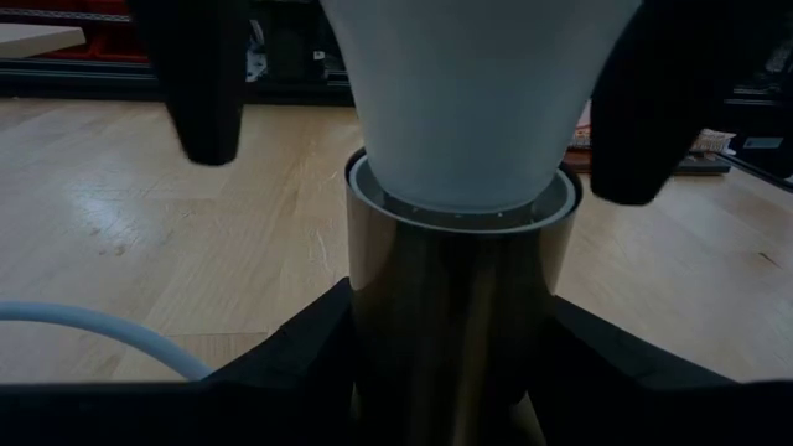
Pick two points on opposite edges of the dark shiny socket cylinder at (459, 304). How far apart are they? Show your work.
Physical size ≈ 3.8 cm
Opposite edges: (354, 295), (550, 313)
Size in pixels = sqrt((550 - 354)^2 + (313 - 295)^2) = 197 px
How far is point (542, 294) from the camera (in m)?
0.070
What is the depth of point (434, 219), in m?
0.063
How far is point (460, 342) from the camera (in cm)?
7.0
